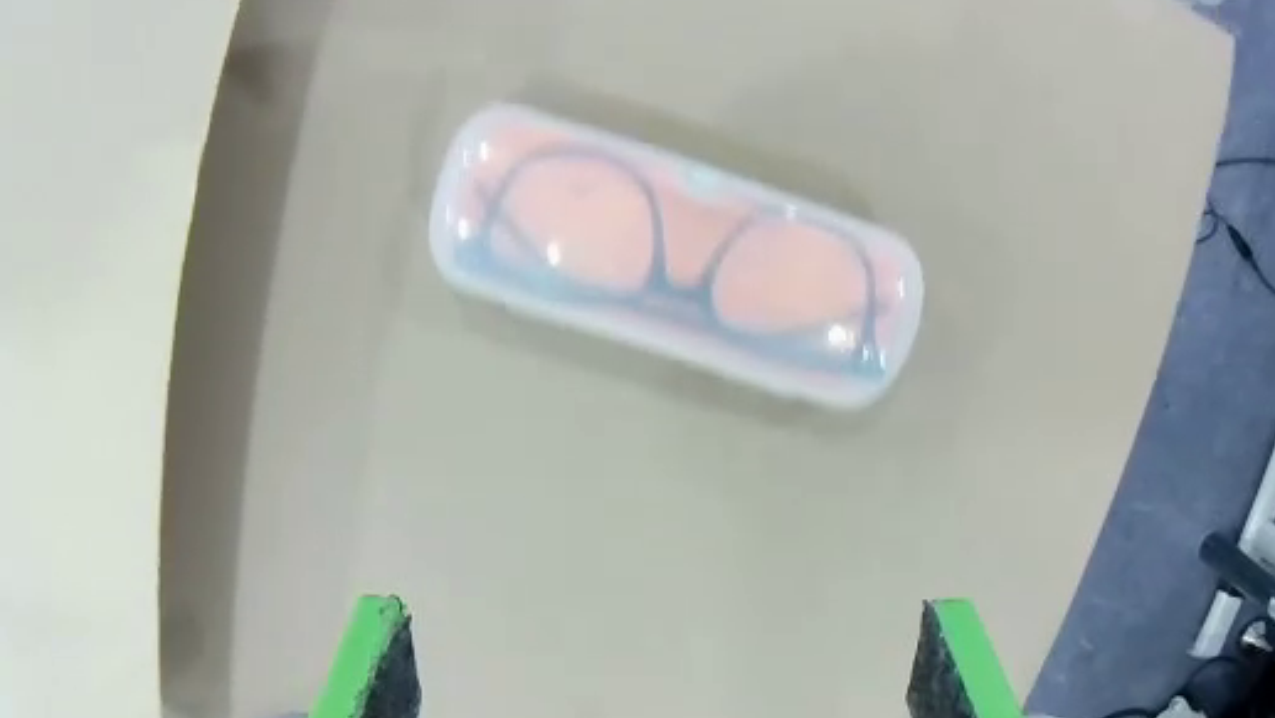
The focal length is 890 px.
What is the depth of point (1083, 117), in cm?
29.9
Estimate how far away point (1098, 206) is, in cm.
30.7
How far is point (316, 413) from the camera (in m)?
0.310
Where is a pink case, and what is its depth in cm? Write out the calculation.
Pixel: (676, 292)
Edges: (436, 181), (915, 335)
Size in pixels = √((915 − 436)² + (335 − 181)²) = 503 px
Physical size ≈ 17.2 cm
Depth = focal length × physical size ÷ size in pixels = 890 × 17.2 ÷ 503 = 30.4 cm
